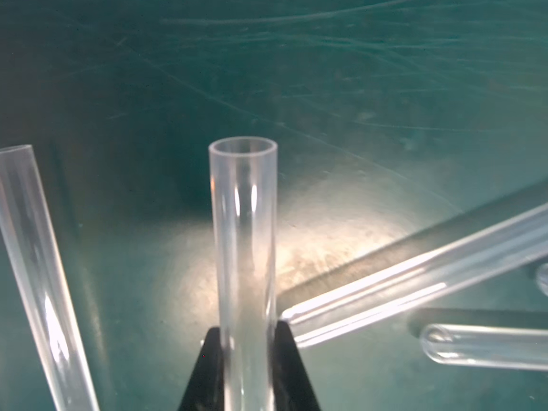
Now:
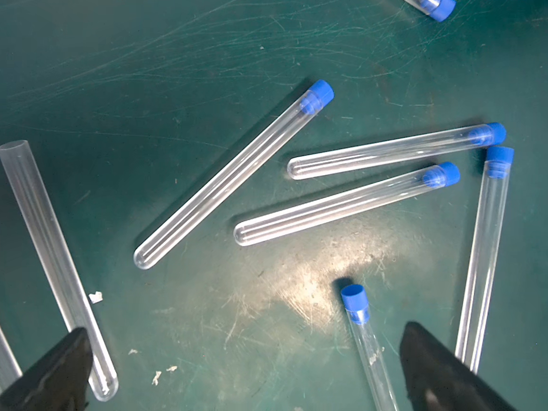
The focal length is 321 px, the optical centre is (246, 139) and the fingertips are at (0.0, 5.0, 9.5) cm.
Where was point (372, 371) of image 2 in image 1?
out of view
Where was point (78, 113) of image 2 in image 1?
[263, 84]
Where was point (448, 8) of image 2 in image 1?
out of view
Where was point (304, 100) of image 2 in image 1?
out of view
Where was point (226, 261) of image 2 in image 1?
[390, 360]
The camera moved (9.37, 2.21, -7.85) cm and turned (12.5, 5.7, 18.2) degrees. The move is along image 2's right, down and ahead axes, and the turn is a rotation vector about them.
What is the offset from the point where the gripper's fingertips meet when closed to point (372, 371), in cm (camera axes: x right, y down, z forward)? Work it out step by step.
Match in image 1: out of view, so can't triangulate
Depth ~ 21.9 cm
Right of the camera ~ 8.6 cm
Down from the camera ~ 14.8 cm
From the fingertips = (right, down, depth) - fingertips = (8.6, 14.8, 21.9) - (0.0, 5.0, 9.5) = (8.6, 9.8, 12.4) cm
Would closing now pinch that exact spot? no
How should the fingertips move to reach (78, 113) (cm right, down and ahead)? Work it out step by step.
Match in image 1: (263, 84)
Lens distortion: small
With the camera's turn undone = (263, 84) rotated by (-12.5, -5.7, -18.2) degrees = (225, 156)
Parallax in x = 225 - 78 = 147 px
Pixels from centre = 225 - 246 = -21 px
Depth = (focal length * move right - pixels from centre * move ahead) / parallax = (321 * 9.37 - (-21) * (-7.85)) / 147 = (3007.77 - 164.85) / 147 = 2842.92 / 147 = 19.3 cm
Right of the camera = (x - centre x) * depth / focal length = (78 - 246) * 19.3 / 321 = -10.1 cm
Down from the camera = (y - centre y) * depth / focal length = (113 - 139) * 19.3 / 321 = -1.6 cm
From the fingertips = (right, down, depth) - fingertips = (-10.1, -1.6, 19.3) - (0.0, 5.0, 9.5) = (-10.1, -6.6, 9.8) cm
Would closing now pinch that exact spot? no
